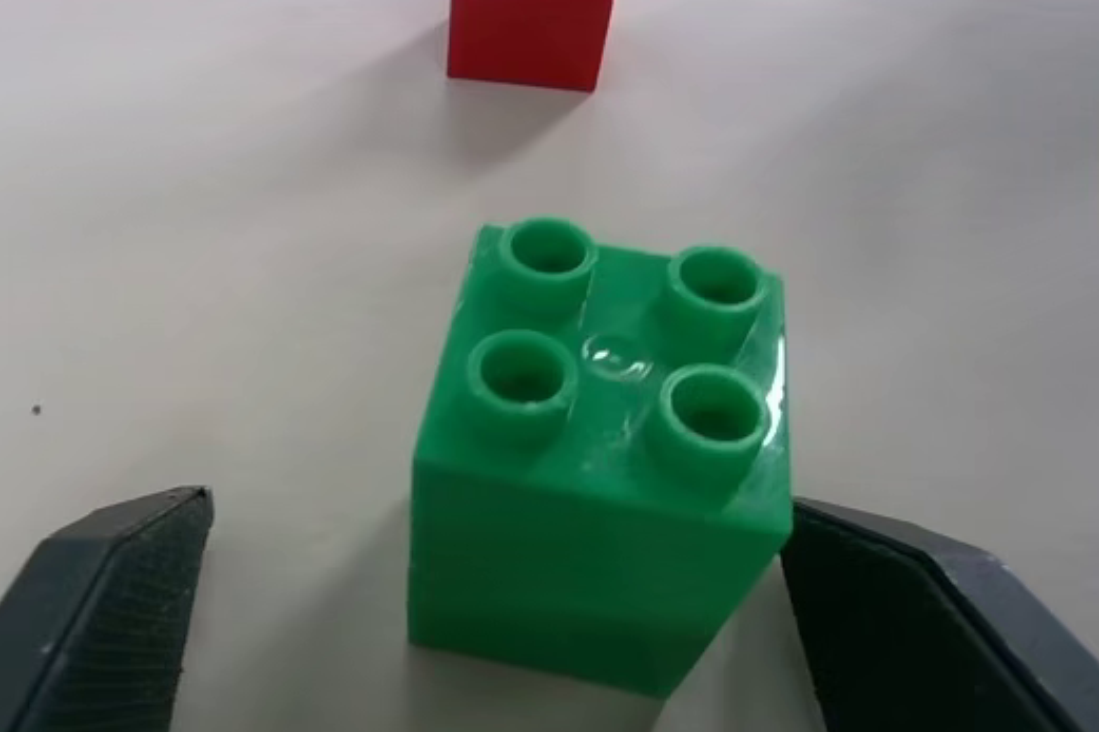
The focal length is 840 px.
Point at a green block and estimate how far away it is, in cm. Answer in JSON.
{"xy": [600, 477], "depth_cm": 7.2}
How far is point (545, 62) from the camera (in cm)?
17.1
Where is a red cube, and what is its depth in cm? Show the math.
Pixel: (507, 34)
Edge pixels: (449, 33), (605, 44)
Size in pixels = √((605 - 449)² + (44 - 33)²) = 156 px
True size ≈ 3.2 cm
Depth = focal length · true size / size in pixels = 840 · 3.2 / 156 = 17.2 cm
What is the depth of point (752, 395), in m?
0.070
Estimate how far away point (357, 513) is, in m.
0.111
